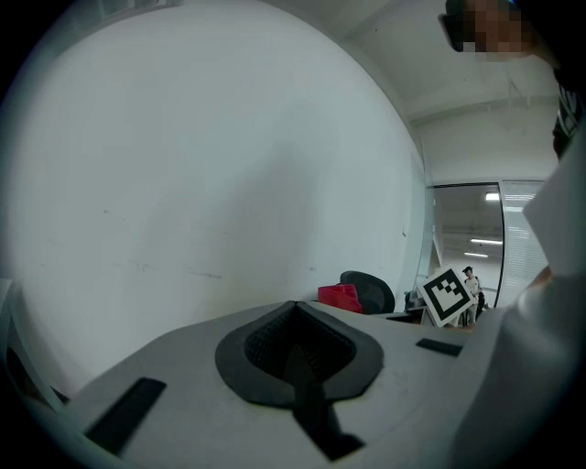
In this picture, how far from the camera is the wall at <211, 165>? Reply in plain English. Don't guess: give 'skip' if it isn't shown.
Roughly 26.5 cm from the viewpoint.

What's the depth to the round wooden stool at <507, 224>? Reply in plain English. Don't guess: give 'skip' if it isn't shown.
skip

